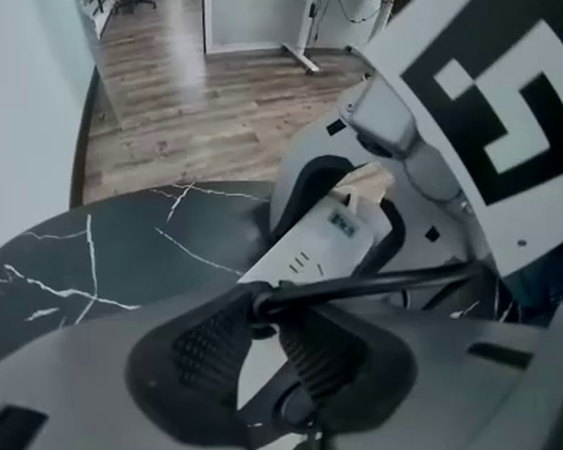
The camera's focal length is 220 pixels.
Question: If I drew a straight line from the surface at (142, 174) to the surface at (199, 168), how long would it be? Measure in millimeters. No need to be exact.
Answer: approx. 287 mm

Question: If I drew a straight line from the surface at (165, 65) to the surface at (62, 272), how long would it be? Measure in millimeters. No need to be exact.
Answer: approx. 1845 mm

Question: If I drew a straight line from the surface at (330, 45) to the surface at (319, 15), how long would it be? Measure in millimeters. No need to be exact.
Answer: approx. 362 mm

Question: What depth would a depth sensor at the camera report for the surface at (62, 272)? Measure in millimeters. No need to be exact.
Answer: approx. 127 mm

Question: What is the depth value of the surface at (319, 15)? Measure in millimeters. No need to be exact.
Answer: approx. 1285 mm

